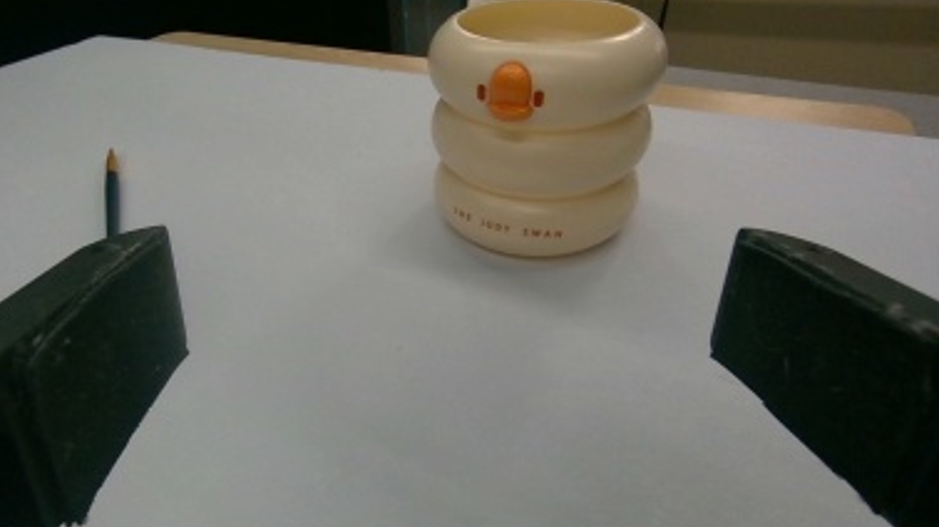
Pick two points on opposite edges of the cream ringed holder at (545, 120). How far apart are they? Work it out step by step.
Real size ≈ 9.4 cm
Opposite edges: (433, 126), (649, 126)
Size in pixels = 649 - 433 = 216 px
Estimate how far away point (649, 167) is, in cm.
31.8
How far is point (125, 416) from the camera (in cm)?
7.3
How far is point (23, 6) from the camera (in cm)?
103.4
